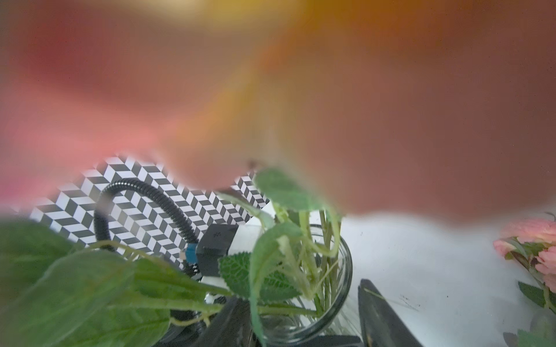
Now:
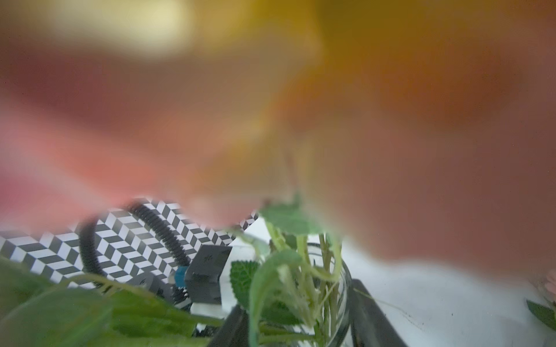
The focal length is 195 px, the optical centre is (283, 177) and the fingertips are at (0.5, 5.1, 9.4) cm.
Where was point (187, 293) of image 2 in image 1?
[197, 269]
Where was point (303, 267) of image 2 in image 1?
[304, 241]
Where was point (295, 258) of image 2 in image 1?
[296, 232]
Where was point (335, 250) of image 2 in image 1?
[334, 227]
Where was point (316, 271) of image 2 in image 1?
[316, 247]
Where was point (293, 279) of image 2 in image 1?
[292, 251]
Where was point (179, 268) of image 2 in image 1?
[189, 245]
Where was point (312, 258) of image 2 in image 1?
[314, 238]
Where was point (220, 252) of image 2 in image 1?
[228, 230]
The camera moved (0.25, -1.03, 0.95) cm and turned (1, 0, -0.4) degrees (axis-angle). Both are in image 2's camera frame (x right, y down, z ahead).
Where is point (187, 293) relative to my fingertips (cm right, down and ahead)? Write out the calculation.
Same point in image 1: (197, 269)
Lens distortion: small
Corrected for the turn = (197, 269) rotated by (-1, 0, 0.4) degrees = (196, 273)
Parallax in y = 273 − 293 = -20 px
Pixels from centre = 273 − 177 = 96 px
Depth = (focal length × move down − pixels from centre × move ahead) ÷ parallax = (195 × (-1.03) − 96 × 0.95) ÷ (-20) = (-200.85 − 91.2) ÷ (-20) = -292.05 ÷ (-20) = 14.6 cm
Right of the camera ≈ -7.2 cm
Down from the camera ≈ 8.2 cm
From the fingertips = (right, down, depth) − fingertips = (-7.2, 8.2, 14.6) − (0.5, 5.1, 9.4) = (-7.7, 3.1, 5.2) cm
Would the fingertips close on that exact spot? no
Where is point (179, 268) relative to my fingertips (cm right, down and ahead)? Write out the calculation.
Same point in image 1: (189, 245)
Lens distortion: small, but non-square pixels can throw off triangulation
Estimated depth ≈ 15.5 cm
Right of the camera ≈ -8.3 cm
Down from the camera ≈ 6.8 cm
From the fingertips = (right, down, depth) − fingertips = (-8.3, 6.8, 15.5) − (0.5, 5.1, 9.4) = (-8.8, 1.7, 6.1) cm
Would the fingertips close on that exact spot? no
